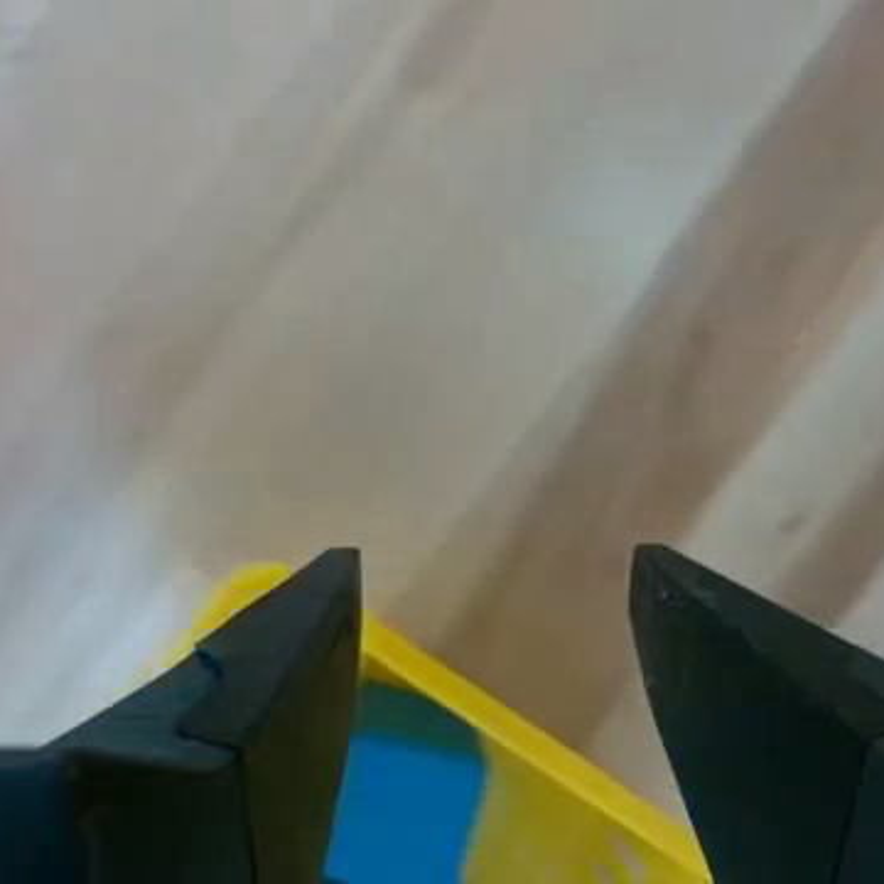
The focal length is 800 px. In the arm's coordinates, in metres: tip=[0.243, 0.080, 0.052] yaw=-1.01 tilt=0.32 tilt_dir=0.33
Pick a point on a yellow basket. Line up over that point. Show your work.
Yellow basket: pixel (566, 826)
Spot straight below the gripper: (456, 523)
Gap right in the image ≈ 0.026 m
Gap up in the image ≈ -0.072 m
Image right, in the arm's axes = (cos(yaw), sin(yaw)) = (cos(-1.01), sin(-1.01)) = (0.532, -0.847)
Image up, in the arm's axes = (-sin(yaw), cos(yaw)) = (0.847, 0.532)
Move = gap right · image right + gap up · image up = 0.026 · (0.532, -0.847) + (-0.072) · (0.847, 0.532) = (-0.047, -0.060) m
New position = tip + move = (0.243, 0.080) + (-0.047, -0.060) = (0.196, 0.020) m
Distance to move = √((-0.047)² + (-0.060)²) = 0.076 m
Already lined up (within 0.02 m)? 0.076 ≥ 0.02, so no
